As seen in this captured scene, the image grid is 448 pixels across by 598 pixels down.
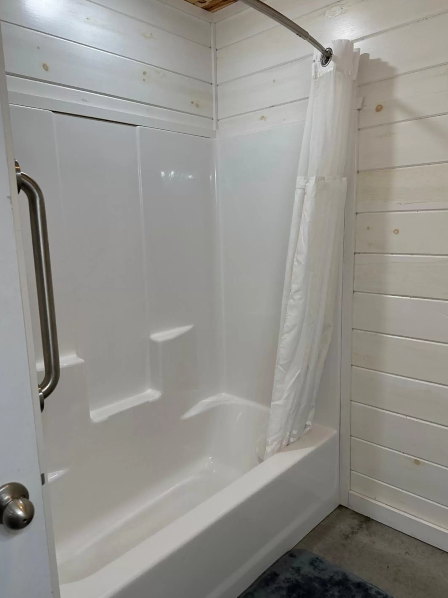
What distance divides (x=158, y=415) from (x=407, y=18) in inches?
75.5

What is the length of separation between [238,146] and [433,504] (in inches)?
72.1

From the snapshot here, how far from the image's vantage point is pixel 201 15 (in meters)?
2.17

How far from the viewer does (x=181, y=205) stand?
2.14 m

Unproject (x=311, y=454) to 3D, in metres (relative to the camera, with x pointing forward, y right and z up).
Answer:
(1.81, 0.37, -0.65)

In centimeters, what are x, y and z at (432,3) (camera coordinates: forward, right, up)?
(151, 73, 103)

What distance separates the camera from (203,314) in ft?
7.57

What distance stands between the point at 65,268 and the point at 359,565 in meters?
1.64

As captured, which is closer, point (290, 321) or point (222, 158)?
point (290, 321)

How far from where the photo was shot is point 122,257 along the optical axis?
1.93 m

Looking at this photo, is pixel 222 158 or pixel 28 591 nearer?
pixel 28 591

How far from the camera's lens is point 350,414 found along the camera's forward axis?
1.95 meters

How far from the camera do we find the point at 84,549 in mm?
1686

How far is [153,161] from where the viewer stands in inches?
78.9

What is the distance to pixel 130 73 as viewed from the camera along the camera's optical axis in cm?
190

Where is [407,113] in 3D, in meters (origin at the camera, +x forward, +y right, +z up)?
(1.62, 0.69, 0.70)

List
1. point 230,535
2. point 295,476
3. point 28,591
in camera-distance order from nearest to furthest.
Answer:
point 28,591, point 230,535, point 295,476

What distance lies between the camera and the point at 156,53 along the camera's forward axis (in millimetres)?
2000

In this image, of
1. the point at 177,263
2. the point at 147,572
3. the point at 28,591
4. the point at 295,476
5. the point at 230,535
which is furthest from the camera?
the point at 177,263

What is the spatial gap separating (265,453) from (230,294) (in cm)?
86

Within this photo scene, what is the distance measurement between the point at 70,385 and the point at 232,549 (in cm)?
86

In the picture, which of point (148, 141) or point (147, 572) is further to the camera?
point (148, 141)

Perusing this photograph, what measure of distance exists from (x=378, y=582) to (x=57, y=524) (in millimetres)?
1231
